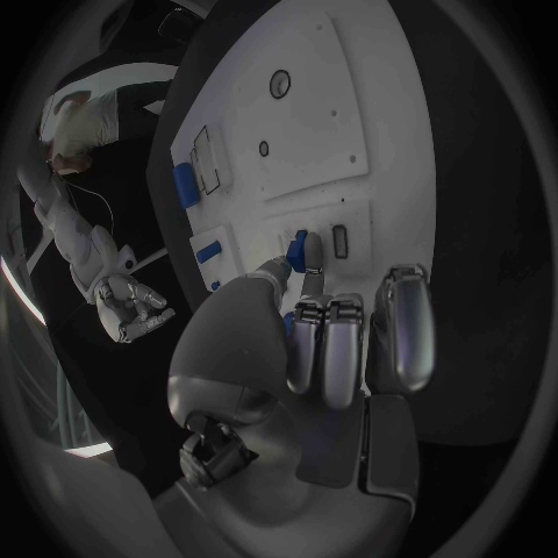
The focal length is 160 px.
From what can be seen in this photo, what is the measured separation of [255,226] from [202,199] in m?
0.126

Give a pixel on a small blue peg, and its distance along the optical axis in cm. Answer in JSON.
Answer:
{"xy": [298, 249], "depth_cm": 13.5}

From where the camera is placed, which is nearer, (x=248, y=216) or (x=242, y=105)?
(x=242, y=105)

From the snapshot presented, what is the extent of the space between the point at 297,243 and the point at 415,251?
0.101 meters

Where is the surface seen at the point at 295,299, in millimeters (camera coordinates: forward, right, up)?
(196, 18, -20)

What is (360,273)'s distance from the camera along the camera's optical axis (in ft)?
0.412

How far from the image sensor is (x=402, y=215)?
94 millimetres

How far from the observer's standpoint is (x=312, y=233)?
13.6 cm

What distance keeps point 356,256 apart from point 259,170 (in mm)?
113

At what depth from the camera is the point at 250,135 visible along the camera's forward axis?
0.134m

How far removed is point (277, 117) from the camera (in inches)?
4.38

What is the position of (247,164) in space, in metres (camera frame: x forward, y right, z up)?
(0.160, -0.039, 0.105)

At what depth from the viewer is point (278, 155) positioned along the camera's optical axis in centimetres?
12.7

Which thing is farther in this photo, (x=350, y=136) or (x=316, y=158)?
(x=316, y=158)

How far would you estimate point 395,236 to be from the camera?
10.3 cm

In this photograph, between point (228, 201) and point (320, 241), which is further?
point (228, 201)

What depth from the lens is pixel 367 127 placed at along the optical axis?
0.084 metres

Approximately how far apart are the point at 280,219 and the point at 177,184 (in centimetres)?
19.4
